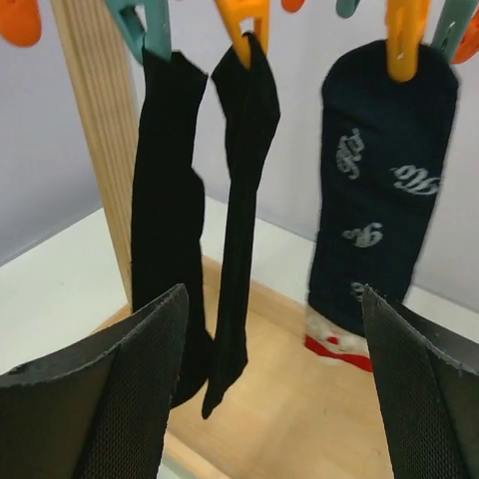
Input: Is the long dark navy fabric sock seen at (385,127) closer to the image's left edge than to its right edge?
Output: no
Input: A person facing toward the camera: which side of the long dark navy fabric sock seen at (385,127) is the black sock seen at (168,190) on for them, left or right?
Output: right
